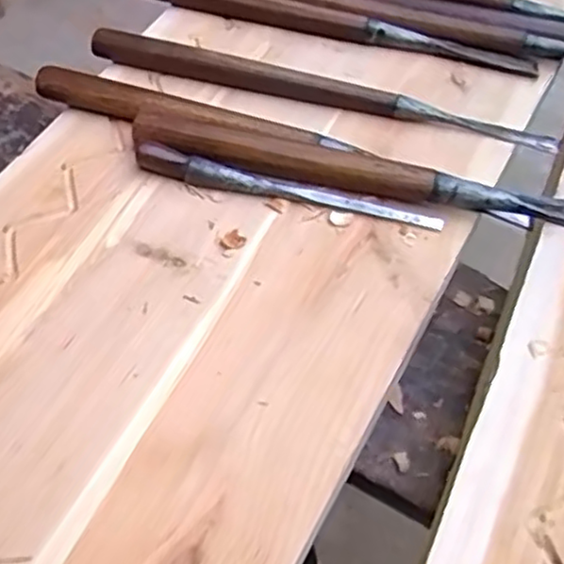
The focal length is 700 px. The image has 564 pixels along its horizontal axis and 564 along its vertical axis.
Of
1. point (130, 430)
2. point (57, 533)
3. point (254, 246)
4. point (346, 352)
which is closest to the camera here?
point (57, 533)

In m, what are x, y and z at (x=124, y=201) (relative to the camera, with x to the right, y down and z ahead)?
(-0.075, -0.038, 0.326)

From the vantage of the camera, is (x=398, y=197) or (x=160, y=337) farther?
(x=398, y=197)

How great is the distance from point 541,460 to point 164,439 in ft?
0.44

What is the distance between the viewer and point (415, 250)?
32.1cm

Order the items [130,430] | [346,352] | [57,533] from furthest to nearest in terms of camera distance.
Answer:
[346,352] > [130,430] > [57,533]

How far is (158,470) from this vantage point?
0.25 meters

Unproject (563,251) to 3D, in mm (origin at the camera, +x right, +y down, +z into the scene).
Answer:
(125, -14, 322)

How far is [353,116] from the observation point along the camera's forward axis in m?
0.39

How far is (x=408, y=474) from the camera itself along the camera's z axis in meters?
0.32

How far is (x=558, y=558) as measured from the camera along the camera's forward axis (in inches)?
9.29

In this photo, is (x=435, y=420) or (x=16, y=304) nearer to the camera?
(x=16, y=304)

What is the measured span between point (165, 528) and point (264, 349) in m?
0.08

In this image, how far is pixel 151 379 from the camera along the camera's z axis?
269 millimetres

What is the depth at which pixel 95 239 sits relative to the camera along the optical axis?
310 millimetres

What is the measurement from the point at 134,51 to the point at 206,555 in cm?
26.9

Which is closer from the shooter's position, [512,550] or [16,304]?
[512,550]

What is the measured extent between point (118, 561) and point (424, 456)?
0.15 meters

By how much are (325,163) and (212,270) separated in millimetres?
76

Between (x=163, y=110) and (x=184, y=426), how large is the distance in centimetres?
16.3

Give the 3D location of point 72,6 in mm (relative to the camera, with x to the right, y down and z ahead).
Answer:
(-471, -617, 1507)

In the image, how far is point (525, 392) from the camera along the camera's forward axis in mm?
273

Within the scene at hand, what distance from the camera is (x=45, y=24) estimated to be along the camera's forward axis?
1436 mm
